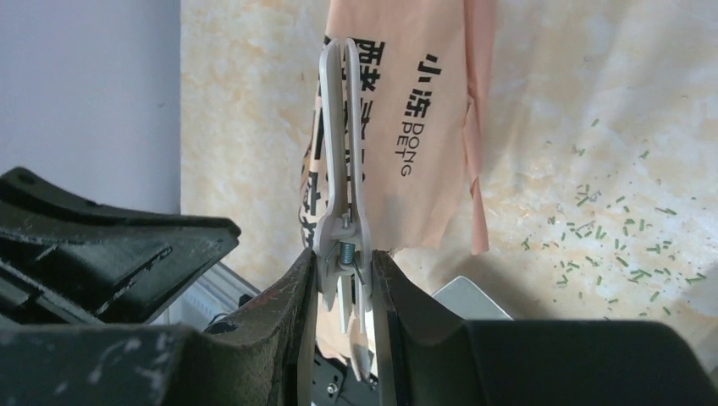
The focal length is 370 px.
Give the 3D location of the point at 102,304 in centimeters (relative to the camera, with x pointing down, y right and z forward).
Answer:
(5.2, -13.6, 19.1)

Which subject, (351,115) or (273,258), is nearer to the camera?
(351,115)

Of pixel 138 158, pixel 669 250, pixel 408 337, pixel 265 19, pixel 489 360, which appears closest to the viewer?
pixel 489 360

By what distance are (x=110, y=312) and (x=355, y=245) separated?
14.6cm

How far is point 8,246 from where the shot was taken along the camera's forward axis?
16.2 centimetres

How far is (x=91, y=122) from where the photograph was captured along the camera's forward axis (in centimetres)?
47.8

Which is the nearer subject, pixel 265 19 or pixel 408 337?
pixel 408 337

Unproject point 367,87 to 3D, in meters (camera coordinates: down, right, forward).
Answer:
(-0.057, 0.004, 0.177)

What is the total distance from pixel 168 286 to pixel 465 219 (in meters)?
0.242

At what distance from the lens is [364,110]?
0.183 m

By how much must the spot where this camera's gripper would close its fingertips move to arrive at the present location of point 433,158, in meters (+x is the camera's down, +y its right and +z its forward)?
(-0.048, 0.048, 0.066)

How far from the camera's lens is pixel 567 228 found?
0.287m

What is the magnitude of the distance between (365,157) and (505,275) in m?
0.202

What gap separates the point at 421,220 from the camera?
0.778 feet

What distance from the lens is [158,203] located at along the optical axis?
619 mm

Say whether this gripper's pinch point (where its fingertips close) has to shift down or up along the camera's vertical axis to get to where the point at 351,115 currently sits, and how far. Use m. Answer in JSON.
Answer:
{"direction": "up", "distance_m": 0.053}

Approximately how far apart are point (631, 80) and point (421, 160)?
0.515 ft

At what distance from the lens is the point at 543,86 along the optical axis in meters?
0.268

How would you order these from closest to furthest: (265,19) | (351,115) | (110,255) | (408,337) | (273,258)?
(408,337) < (351,115) < (110,255) < (265,19) < (273,258)

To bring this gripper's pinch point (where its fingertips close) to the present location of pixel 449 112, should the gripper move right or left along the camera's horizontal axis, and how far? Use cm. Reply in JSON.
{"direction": "right", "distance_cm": 5.4}

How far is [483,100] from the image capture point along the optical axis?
0.680 ft

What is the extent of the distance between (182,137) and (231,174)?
0.368ft

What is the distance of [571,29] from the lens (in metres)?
0.249

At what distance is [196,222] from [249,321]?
0.529ft

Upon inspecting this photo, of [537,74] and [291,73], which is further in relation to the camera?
[291,73]

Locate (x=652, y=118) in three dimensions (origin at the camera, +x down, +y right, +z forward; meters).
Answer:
(-0.057, 0.194, 0.239)

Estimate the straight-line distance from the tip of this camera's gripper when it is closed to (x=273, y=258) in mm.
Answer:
372
